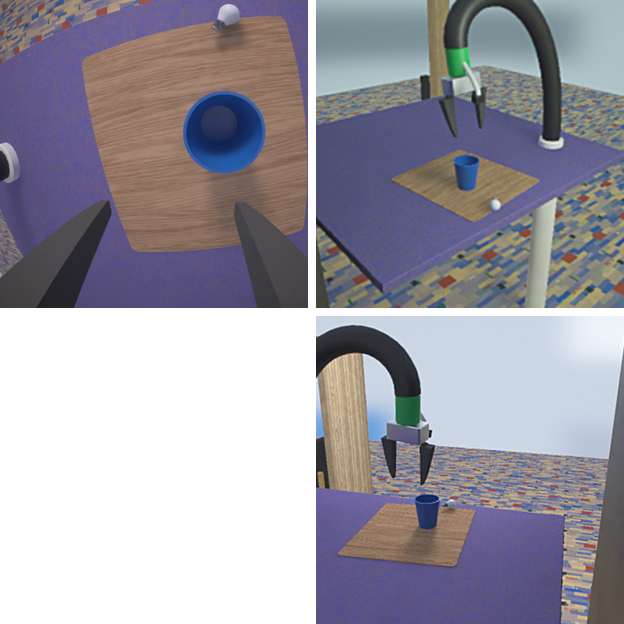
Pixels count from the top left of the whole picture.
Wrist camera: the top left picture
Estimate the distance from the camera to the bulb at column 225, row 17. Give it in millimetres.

206

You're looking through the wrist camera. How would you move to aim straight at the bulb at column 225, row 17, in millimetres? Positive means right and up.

(59, 166)

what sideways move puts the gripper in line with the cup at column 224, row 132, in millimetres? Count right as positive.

60

